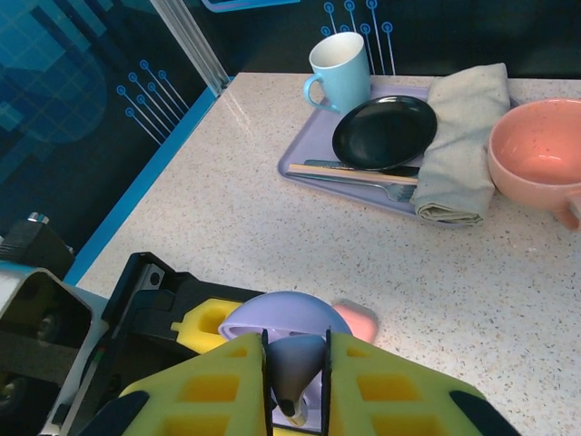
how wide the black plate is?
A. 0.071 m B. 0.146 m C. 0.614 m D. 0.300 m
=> B
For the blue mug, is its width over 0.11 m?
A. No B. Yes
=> A
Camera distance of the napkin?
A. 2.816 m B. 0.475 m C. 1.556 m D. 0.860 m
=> B
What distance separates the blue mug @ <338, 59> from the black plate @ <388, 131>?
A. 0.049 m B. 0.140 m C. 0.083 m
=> B
